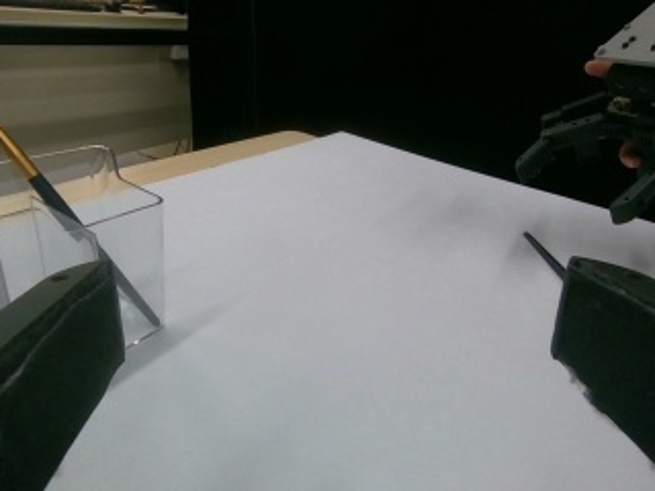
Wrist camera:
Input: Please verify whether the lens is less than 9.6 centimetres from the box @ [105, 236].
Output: No.
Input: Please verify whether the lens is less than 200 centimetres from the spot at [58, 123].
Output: Yes.
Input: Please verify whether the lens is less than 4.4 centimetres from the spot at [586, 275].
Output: No.
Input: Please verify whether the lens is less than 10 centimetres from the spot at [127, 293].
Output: No.
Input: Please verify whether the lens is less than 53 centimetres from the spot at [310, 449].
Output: Yes.
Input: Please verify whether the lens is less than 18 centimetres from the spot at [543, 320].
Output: No.
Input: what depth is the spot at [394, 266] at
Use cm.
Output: Approx. 38.3 centimetres.
